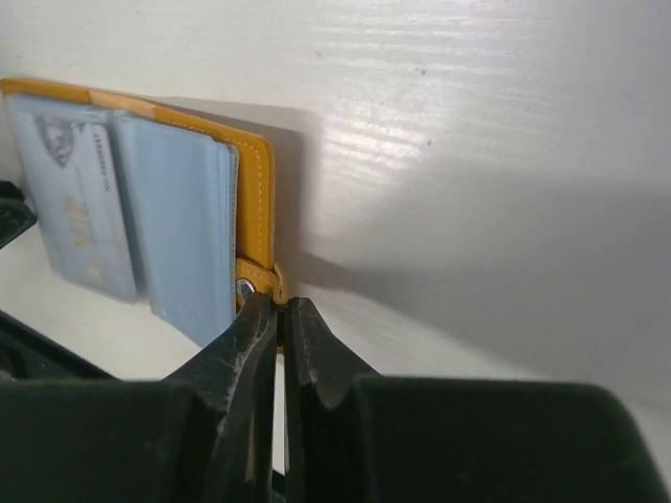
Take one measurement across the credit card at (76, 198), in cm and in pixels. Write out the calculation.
Physical size ≈ 9.2 cm
Edges: (56, 101), (96, 291)
Size in the image = √((96 - 56)² + (291 - 101)²) = 194 px
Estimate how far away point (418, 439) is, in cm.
3.2
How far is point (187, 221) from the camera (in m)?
0.169
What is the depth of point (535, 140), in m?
0.113
